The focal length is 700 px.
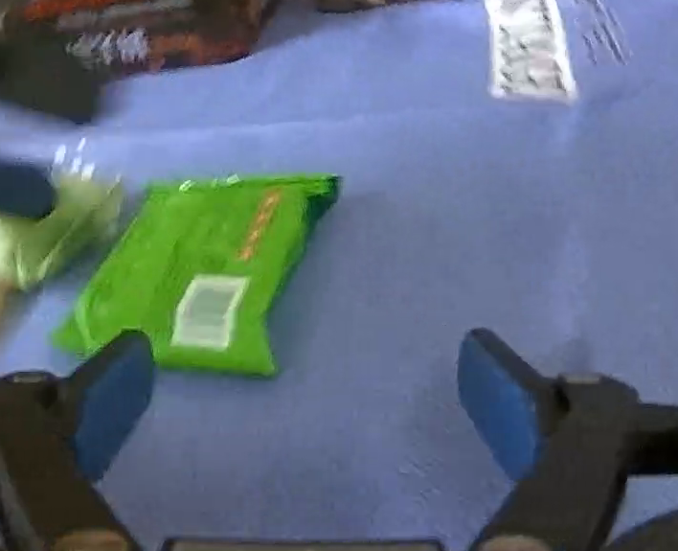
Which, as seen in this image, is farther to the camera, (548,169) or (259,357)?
(548,169)

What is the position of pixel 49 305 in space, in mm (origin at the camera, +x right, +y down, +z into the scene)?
(-87, 11, 204)

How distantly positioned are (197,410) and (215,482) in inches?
0.84

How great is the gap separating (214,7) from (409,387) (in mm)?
273

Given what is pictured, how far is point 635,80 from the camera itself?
23.8cm

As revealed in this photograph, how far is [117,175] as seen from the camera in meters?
0.251

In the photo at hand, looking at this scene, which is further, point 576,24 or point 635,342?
point 576,24

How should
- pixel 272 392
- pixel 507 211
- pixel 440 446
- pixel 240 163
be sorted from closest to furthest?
pixel 440 446 < pixel 272 392 < pixel 507 211 < pixel 240 163

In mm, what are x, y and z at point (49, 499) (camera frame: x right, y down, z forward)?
(-29, 24, 67)

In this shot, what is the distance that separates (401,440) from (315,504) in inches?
0.88

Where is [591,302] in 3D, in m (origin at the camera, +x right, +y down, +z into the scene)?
(0.060, 0.007, 0.162)

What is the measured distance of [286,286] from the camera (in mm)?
189

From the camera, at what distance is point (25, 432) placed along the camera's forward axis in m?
0.078

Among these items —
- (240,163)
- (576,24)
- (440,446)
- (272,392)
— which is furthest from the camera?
(576,24)

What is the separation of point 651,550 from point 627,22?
0.276 metres

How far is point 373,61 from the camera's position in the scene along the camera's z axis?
0.293m

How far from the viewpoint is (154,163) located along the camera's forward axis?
253mm

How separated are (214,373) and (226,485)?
1.30 inches

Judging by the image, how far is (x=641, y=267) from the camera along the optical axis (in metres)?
0.167

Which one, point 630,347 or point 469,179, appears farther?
point 469,179

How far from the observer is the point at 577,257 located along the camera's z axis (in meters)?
0.176

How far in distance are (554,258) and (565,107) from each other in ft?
0.257

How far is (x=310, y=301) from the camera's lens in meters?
0.183
